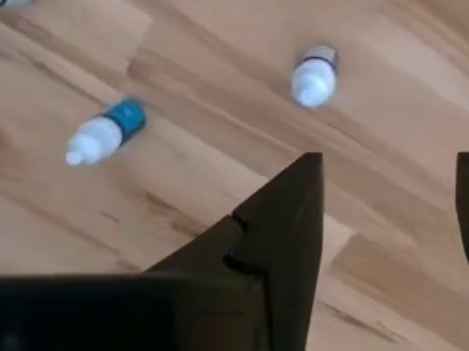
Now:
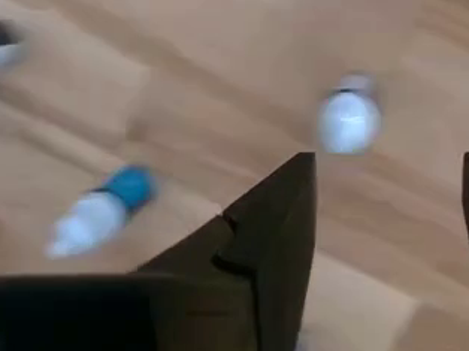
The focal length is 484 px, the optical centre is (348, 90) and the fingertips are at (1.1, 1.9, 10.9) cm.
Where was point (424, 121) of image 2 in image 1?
[374, 88]
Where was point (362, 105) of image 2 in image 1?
[327, 71]
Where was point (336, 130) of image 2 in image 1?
[305, 88]
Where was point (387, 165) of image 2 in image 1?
[341, 119]
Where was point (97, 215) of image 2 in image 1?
[102, 136]
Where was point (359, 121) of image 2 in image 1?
[323, 83]
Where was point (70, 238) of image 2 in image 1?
[79, 152]
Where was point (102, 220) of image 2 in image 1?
[105, 141]
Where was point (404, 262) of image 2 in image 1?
[346, 199]
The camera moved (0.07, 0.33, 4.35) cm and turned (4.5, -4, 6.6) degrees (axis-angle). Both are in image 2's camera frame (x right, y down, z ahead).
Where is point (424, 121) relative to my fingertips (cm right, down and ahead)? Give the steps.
Match in image 1: (374, 88)
Lens distortion: small
With the camera's turn undone = (374, 88) rotated by (-4.5, 4, -6.6) degrees = (410, 121)
Parallax in x = 410 - 424 = -14 px
Pixels from centre = 410 - 348 = 62 px
Depth = (focal length * move right - pixels from centre * move ahead) / parallax = (484 * 0.07 - 62 * 4.35) / (-14) = (33.88 - 269.7) / (-14) = -235.82 / (-14) = 16.8 cm
Right of the camera = (x - centre x) * depth / focal length = (424 - 348) * 16.8 / 484 = 2.6 cm
Down from the camera = (y - centre y) * depth / focal length = (121 - 90) * 16.8 / 484 = 1.1 cm
From the fingertips = (right, down, depth) - fingertips = (2.6, 1.1, 16.8) - (1.1, 1.9, 10.9) = (1.5, -0.8, 5.9) cm
If I closed now, would that point be between the fingertips? no
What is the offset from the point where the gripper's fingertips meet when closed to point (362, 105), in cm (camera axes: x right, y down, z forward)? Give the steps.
Match in image 1: (327, 71)
Lens distortion: small
With the camera's turn undone = (327, 71) rotated by (-4.5, 4, -6.6) degrees = (361, 110)
Parallax in y = 110 - 105 = 5 px, too small to triangulate
Depth by eye ~ 15.3 cm
Right of the camera = (x - centre x) * depth / focal length = (362 - 348) * 15.3 / 484 = 0.4 cm
Down from the camera = (y - centre y) * depth / focal length = (105 - 90) * 15.3 / 484 = 0.5 cm
From the fingertips = (right, down, depth) - fingertips = (0.4, 0.5, 15.3) - (1.1, 1.9, 10.9) = (-0.7, -1.4, 4.4) cm
If I closed now, would that point be between the fingertips? no
